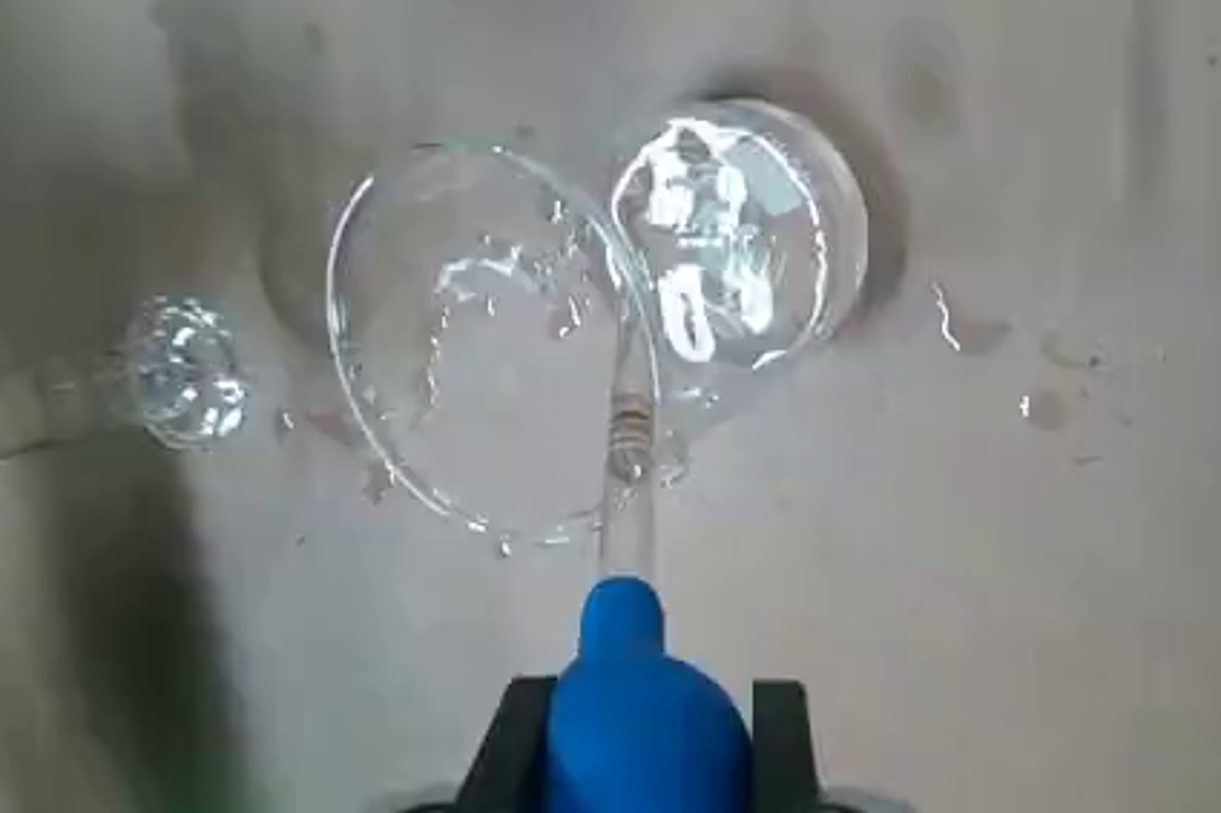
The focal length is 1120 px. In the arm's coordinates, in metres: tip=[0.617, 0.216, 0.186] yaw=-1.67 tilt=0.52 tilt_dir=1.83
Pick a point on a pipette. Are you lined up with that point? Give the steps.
Pipette: at (636, 601)
Spot straight below the gripper: (1005, 368)
Offset right in the image ≈ -0.008 m
Offset up in the image ≈ 0.016 m (measured in the arm's xy plane; from this camera angle, the point appears below the landing spot)
Image right, in the arm's axes = (cos(yaw), sin(yaw)) = (cos(-1.67), sin(-1.67)) = (-0.099, -0.995)
Image up, in the arm's axes = (-sin(yaw), cos(yaw)) = (0.995, -0.099)
Move = offset right × image right + offset up × image up = -0.008 × (-0.099, -0.995) + 0.016 × (0.995, -0.099) = (0.017, 0.006) m
Target = tip + move = (0.617, 0.216) + (0.017, 0.006) = (0.634, 0.222) m
Distance to move = √(0.017² + 0.006²) = 0.018 m
Lined up (within 0.02 m)? 0.018 < 0.02, so yes
